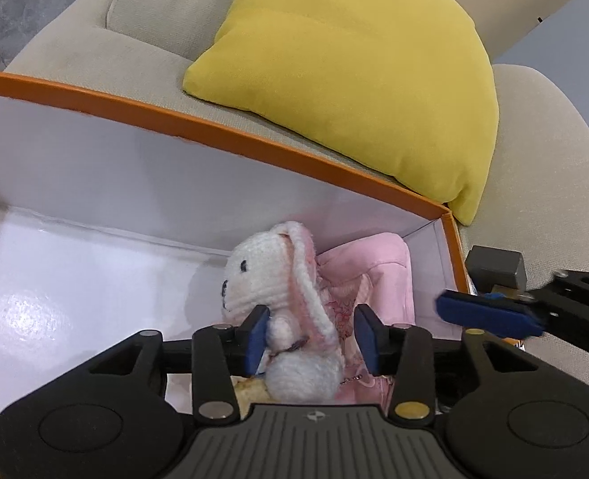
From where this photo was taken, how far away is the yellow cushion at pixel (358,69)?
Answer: 30.5 centimeters
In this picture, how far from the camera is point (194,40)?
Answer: 34.9 centimeters
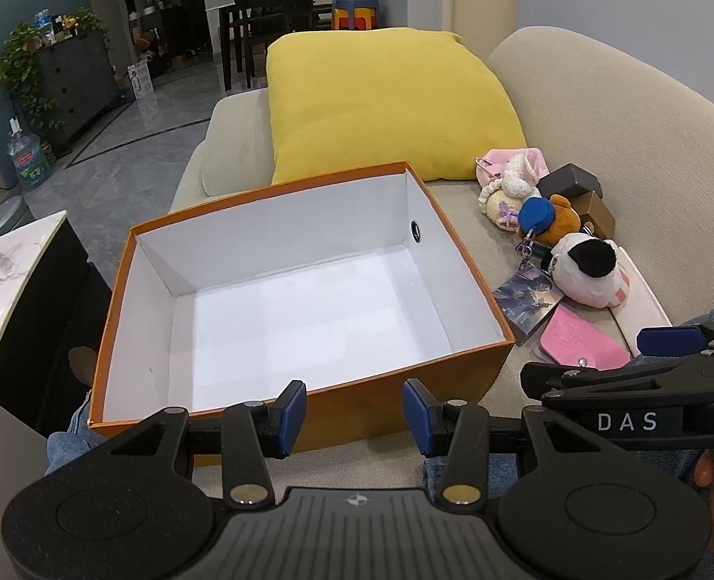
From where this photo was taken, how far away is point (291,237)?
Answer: 38.7 centimeters
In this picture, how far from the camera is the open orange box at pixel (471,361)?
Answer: 22.3 centimeters
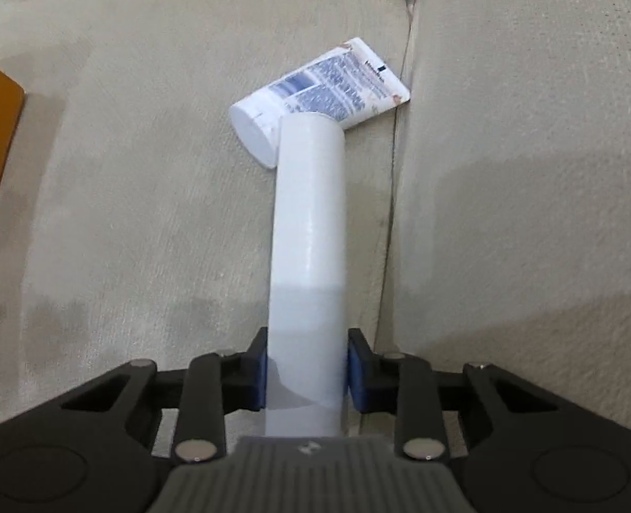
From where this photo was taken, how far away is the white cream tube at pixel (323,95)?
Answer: 19.5 centimeters
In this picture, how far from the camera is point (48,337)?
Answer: 20.0 centimeters
